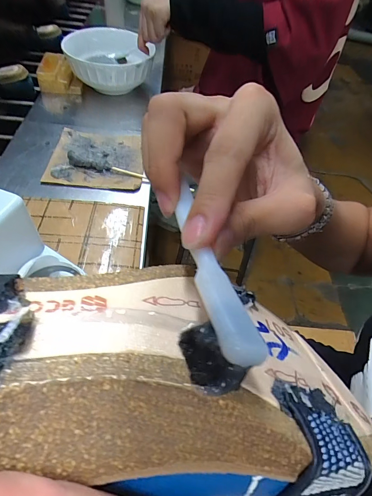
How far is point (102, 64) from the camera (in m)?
0.559
